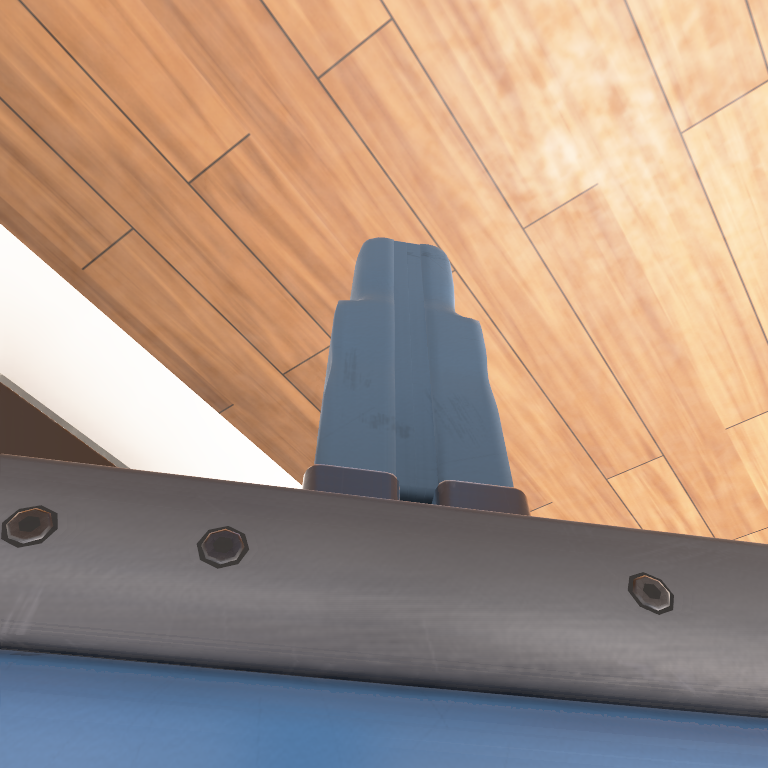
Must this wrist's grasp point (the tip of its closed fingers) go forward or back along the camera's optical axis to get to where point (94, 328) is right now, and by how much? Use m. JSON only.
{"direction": "forward", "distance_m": 0.023}

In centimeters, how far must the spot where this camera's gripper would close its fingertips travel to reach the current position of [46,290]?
9.2

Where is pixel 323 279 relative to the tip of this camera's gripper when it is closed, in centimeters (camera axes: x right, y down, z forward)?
(-10.7, -15.9, 94.8)

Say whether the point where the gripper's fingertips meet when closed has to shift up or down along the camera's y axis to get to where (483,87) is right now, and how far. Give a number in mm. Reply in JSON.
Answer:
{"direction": "up", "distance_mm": 400}

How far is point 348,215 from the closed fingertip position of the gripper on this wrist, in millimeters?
913

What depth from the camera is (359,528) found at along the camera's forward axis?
2.58 inches

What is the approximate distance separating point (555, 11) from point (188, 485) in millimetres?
963

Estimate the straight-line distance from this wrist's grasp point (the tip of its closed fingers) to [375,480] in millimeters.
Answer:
78

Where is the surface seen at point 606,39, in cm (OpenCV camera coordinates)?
(30.3, -46.9, 86.7)

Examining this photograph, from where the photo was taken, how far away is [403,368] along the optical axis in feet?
0.346

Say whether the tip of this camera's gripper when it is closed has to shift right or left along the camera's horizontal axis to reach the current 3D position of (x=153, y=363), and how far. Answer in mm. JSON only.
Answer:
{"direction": "left", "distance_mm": 71}

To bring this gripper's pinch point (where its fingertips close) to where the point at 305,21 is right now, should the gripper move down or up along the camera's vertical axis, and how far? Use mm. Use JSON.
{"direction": "up", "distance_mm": 466}

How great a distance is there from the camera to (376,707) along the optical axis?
0.051m

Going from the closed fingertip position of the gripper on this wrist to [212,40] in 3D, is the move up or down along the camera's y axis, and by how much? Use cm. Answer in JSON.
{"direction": "up", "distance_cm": 44.8}

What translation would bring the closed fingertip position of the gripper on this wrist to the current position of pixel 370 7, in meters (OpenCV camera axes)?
(-0.021, -0.478, 0.694)

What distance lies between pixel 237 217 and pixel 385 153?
0.261 meters

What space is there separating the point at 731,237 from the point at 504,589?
1.160 metres

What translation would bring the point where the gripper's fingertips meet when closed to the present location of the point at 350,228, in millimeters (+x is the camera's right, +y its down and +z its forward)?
(-57, -232, 889)

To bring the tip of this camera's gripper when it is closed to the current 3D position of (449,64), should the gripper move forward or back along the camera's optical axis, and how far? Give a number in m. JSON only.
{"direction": "forward", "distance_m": 0.736}

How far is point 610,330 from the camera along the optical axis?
1.160 metres
